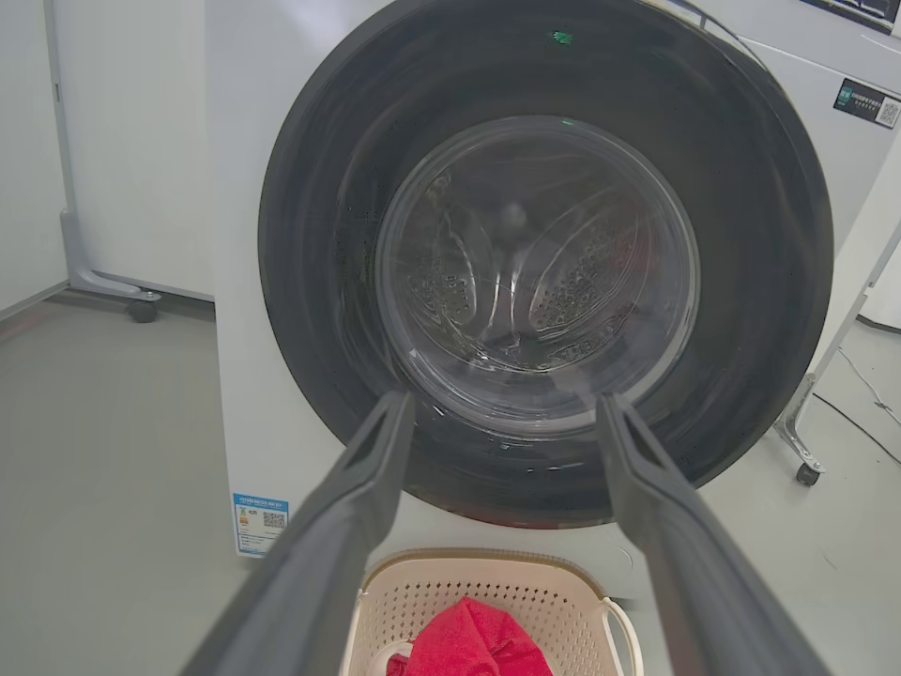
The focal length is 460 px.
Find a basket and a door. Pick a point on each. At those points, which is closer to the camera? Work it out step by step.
Basket: at (495, 591), depth ≈ 53.6 cm
Door: at (542, 272), depth ≈ 45.9 cm
Depths: 45.9 < 53.6
Answer: door
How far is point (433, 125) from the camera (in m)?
0.36
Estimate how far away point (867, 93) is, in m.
0.34
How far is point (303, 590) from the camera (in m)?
0.06
